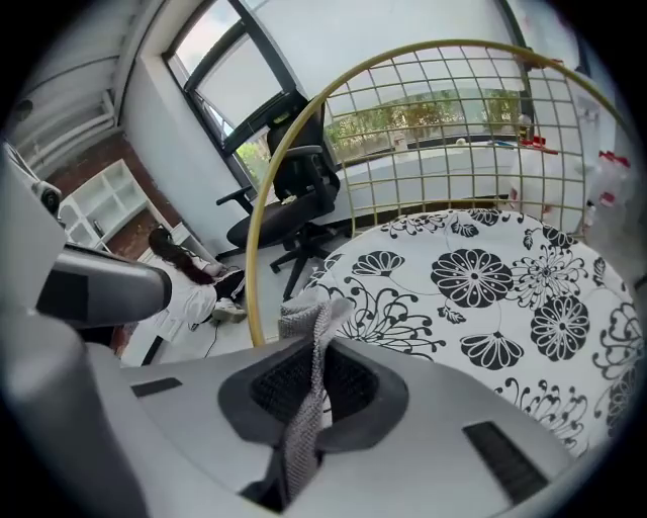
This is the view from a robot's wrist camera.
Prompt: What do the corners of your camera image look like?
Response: Dark, with black vignetting

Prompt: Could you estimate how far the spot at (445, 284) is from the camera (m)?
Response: 0.147m.

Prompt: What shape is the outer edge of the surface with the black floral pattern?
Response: Its outer edge is curved and rounded.

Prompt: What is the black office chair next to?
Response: The black office chair is next to the window wall.

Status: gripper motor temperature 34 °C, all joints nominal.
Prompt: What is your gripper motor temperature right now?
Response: 34 °C

